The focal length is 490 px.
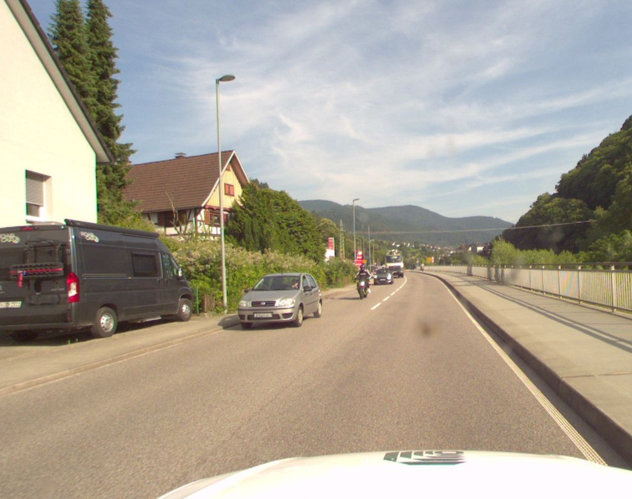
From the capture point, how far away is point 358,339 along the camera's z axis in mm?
10254

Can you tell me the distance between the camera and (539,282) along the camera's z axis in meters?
18.4

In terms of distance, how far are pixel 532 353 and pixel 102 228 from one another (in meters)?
9.72

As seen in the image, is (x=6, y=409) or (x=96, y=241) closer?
(x=6, y=409)

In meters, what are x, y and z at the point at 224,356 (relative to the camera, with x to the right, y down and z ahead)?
(-1.51, 1.88, 9.21)

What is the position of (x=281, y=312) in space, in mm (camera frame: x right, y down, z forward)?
(-779, 1688, 13694)

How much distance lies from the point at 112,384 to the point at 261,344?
3.59 m

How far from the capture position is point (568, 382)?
4.91m

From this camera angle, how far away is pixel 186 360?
29.7 feet

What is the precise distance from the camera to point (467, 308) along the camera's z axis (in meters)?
16.2

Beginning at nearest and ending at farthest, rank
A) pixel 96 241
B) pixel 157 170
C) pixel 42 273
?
pixel 42 273, pixel 96 241, pixel 157 170

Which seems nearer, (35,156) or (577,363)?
(577,363)

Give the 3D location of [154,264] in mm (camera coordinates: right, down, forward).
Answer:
(-4001, 410, 14022)

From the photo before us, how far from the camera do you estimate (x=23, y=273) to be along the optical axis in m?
11.1

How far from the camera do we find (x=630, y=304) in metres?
9.66

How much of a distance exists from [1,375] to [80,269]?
3.47 meters

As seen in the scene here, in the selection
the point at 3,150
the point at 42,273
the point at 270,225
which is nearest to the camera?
the point at 42,273

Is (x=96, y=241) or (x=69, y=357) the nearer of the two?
(x=69, y=357)

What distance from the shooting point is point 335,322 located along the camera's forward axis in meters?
14.1

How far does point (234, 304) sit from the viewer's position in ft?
61.5

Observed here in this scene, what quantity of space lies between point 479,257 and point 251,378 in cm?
4306

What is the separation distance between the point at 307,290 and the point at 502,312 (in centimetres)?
556

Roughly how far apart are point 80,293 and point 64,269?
562 millimetres
